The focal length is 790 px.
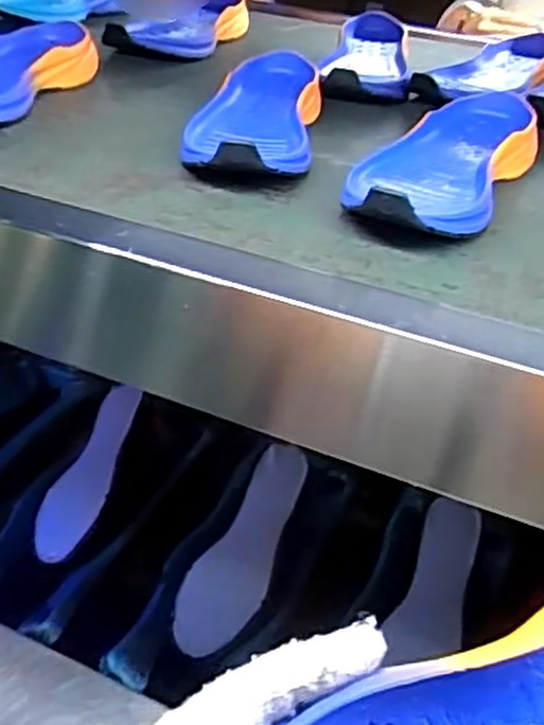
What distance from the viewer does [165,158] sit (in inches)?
23.35

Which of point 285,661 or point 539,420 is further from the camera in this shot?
point 539,420

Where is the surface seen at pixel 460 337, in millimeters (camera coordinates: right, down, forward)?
(96, -13, 400)

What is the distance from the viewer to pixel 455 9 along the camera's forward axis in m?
1.327

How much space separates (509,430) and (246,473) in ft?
1.226

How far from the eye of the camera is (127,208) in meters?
0.512

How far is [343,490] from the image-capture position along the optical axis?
3.237ft

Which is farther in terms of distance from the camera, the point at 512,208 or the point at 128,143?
the point at 128,143

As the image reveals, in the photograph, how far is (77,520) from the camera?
87.1 centimetres

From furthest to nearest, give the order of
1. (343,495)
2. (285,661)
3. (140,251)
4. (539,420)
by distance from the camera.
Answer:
(343,495), (539,420), (140,251), (285,661)

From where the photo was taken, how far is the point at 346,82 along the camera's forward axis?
2.358ft

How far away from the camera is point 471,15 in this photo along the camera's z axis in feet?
4.292

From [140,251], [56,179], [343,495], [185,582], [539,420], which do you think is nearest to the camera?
[140,251]

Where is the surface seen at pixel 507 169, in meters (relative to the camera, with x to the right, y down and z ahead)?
(0.181, -0.148, 0.594)

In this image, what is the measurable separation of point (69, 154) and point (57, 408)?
1.811 ft

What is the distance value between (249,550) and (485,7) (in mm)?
987

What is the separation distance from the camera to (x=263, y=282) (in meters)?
0.426

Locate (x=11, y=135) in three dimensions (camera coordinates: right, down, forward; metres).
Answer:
(-0.211, -0.184, 0.623)

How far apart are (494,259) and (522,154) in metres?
0.159

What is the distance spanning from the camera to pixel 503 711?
0.318m

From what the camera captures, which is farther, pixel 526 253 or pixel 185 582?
pixel 185 582

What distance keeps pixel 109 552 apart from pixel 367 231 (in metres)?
0.527
